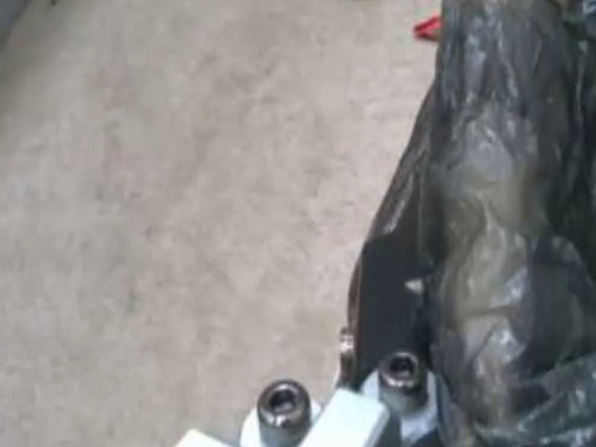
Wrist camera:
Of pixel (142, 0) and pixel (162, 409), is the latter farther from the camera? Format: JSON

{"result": false}

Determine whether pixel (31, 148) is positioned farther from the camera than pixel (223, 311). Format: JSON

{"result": true}

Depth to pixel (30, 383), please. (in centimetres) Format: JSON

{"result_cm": 50.3}

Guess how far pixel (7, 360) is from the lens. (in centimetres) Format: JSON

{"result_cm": 51.8}

